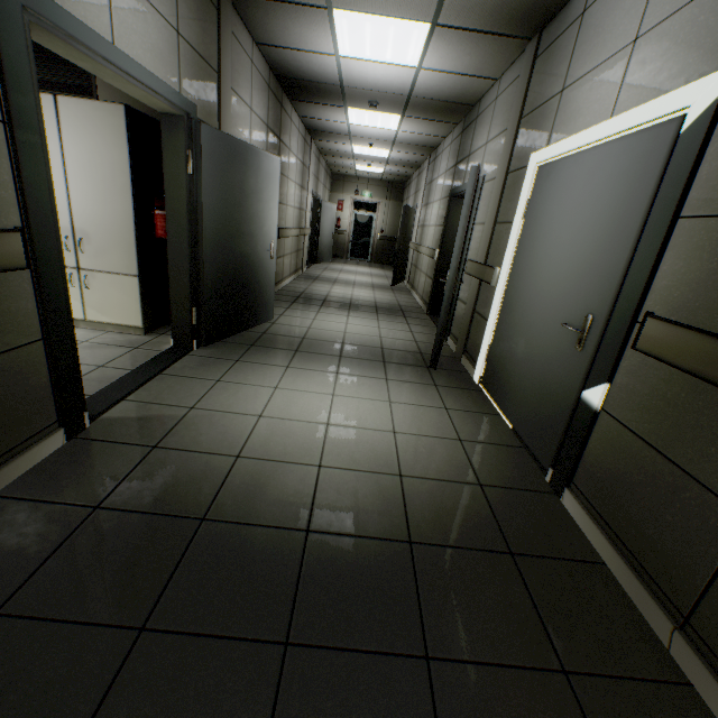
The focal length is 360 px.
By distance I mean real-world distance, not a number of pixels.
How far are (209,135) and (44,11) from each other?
158cm

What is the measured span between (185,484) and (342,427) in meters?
1.10

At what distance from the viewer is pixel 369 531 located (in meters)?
1.78

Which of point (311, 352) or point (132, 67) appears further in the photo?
point (311, 352)

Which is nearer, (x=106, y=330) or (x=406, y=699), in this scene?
(x=406, y=699)

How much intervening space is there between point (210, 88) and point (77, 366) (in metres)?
2.87

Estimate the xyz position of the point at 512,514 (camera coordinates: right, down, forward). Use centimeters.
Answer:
(86, 87, 202)

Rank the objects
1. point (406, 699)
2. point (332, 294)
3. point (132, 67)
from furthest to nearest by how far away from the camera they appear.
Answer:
1. point (332, 294)
2. point (132, 67)
3. point (406, 699)

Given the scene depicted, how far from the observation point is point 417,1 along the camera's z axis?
3.13 metres

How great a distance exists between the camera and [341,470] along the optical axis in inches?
86.0

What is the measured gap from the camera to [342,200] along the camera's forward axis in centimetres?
1498

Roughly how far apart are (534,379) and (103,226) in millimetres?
4117

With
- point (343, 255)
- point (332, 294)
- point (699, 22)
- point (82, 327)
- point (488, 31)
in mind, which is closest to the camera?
point (699, 22)

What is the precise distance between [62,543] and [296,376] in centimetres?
210

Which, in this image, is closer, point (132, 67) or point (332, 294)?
point (132, 67)

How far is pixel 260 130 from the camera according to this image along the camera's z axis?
4.97 meters

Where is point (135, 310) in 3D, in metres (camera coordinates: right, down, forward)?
(-2.34, -0.51, 3.75)

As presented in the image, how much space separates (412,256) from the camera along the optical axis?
9797 mm

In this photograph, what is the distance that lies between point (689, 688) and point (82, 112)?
17.3 feet

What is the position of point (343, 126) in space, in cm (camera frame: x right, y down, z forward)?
(-31, -480, 740)

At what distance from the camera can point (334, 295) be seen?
749cm

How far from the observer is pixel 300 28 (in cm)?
384

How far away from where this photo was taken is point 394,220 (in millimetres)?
15227
